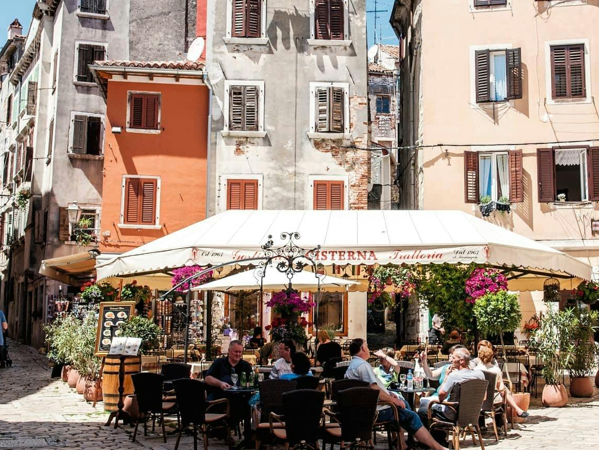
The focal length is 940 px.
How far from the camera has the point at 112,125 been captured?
29.4 metres

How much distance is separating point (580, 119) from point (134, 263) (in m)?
16.0

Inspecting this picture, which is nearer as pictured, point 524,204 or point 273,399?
point 273,399

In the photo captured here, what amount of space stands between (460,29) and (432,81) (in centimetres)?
173

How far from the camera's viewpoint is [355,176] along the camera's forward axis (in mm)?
29015

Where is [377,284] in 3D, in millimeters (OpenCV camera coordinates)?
(1454, 1095, 17396)

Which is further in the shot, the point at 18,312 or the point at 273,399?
the point at 18,312

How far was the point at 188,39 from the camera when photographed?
112 feet

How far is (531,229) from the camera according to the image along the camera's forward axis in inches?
1006

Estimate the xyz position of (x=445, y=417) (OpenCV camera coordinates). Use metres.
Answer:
(1.67, 2.19, 10.72)

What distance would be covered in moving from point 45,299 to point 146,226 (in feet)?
21.9

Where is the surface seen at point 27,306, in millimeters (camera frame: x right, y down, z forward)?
(-10728, 3196, 38071)

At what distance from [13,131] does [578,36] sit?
2600cm

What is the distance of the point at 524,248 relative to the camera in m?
13.6

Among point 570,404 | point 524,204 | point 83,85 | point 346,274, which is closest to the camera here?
point 570,404

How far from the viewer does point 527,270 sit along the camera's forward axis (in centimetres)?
1552

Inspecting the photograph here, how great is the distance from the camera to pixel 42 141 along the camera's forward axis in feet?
117

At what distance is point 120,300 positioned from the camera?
62.1 feet

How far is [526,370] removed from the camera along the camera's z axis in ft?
49.2

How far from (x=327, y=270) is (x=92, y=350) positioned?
4.90 meters

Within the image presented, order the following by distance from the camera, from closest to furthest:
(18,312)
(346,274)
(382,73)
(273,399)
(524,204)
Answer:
(273,399) → (346,274) → (524,204) → (18,312) → (382,73)

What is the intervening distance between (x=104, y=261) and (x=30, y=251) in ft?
68.9

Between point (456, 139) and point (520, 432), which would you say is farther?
point (456, 139)
